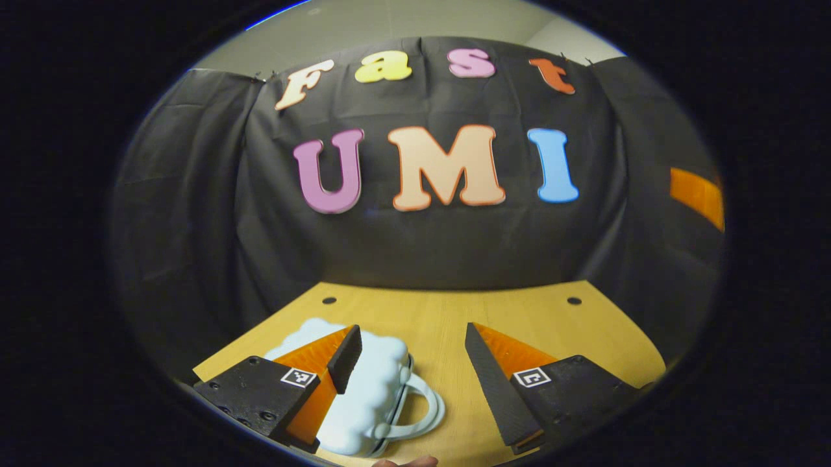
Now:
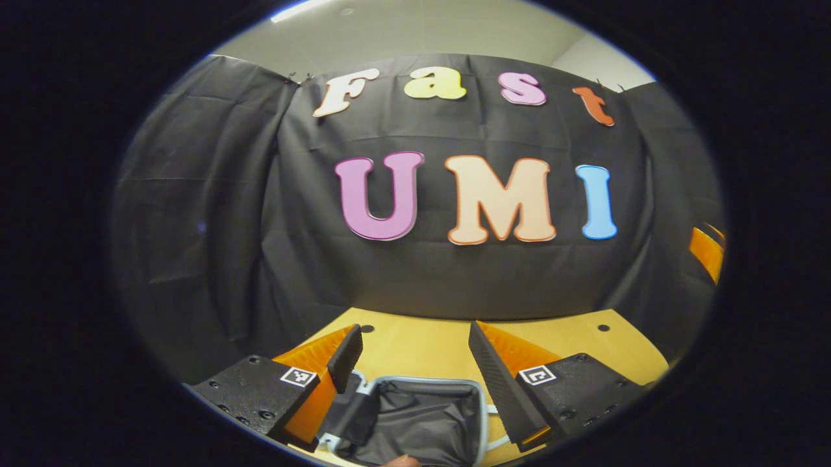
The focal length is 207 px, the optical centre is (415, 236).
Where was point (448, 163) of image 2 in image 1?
[390, 136]
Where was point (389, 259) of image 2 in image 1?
[346, 232]
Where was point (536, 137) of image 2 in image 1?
[483, 106]
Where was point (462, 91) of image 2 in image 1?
[408, 70]
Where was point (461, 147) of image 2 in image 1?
[405, 121]
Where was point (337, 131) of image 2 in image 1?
[294, 120]
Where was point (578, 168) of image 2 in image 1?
[529, 133]
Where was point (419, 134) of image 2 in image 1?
[365, 114]
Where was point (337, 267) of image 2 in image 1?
[303, 244]
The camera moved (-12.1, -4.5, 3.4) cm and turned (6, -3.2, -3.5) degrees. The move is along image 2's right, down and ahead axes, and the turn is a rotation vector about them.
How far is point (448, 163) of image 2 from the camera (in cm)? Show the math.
Same point in image 1: (390, 136)
Lens distortion: too large to triangulate
Depth by eye ~ 57.8 cm
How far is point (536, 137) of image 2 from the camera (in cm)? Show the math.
Same point in image 1: (483, 106)
Lens distortion: too large to triangulate
Depth by eye ~ 51.2 cm
